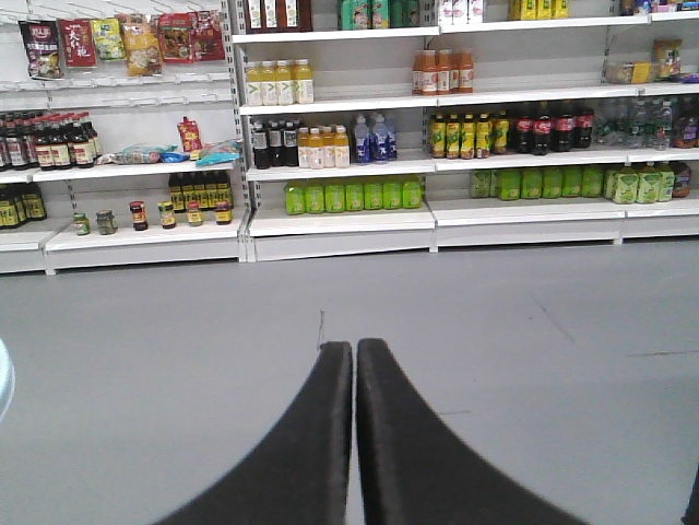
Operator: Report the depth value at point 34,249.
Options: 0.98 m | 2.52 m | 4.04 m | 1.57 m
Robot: 2.52 m
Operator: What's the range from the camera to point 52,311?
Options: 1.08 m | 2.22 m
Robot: 2.22 m
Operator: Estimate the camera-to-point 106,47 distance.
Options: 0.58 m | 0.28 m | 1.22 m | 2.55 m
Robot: 2.55 m
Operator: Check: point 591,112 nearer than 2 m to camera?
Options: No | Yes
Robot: No
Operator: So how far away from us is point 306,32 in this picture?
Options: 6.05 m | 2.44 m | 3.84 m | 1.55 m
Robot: 2.44 m
